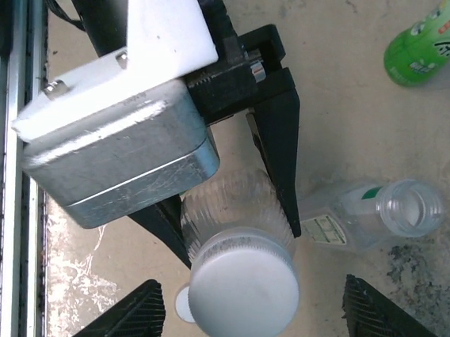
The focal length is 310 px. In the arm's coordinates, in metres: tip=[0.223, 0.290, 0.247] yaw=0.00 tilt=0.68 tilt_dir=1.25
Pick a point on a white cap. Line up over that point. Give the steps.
White cap: at (243, 296)
Spot straight below the gripper: (244, 287)
Offset right in the picture: about 0.001 m
Offset up in the picture: about -0.003 m
Picture right, in the arm's axes = (cos(yaw), sin(yaw)) = (cos(0.00), sin(0.00)) = (1.000, 0.000)
Picture up, in the arm's axes = (-sin(yaw), cos(yaw)) = (0.000, 1.000)
Move = offset right * picture right + offset up * picture up = 0.001 * (1.000, 0.000) + (-0.003) * (0.000, 1.000) = (0.001, -0.003) m
New position = tip + move = (0.223, 0.290) + (0.001, -0.003) = (0.224, 0.287) m
Length of the move = sqrt(0.001^2 + (-0.003)^2) = 0.003 m
Lined up to begin with (within 0.02 m)? 0.003 < 0.02, so yes
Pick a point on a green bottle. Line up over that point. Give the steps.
Green bottle: at (416, 54)
Spot straight below the gripper: (244, 287)
Offset right in the picture: about 0.246 m
Offset up in the picture: about 0.227 m
Picture right, in the arm's axes = (cos(yaw), sin(yaw)) = (cos(0.00), sin(0.00)) = (1.000, 0.000)
Picture up, in the arm's axes = (-sin(yaw), cos(yaw)) = (0.000, 1.000)
Move = offset right * picture right + offset up * picture up = 0.246 * (1.000, 0.000) + 0.227 * (0.000, 1.000) = (0.246, 0.227) m
New position = tip + move = (0.223, 0.290) + (0.246, 0.227) = (0.469, 0.517) m
Length of the move = sqrt(0.246^2 + 0.227^2) = 0.335 m
Lined up to begin with (within 0.02 m)? 0.335 >= 0.02, so no
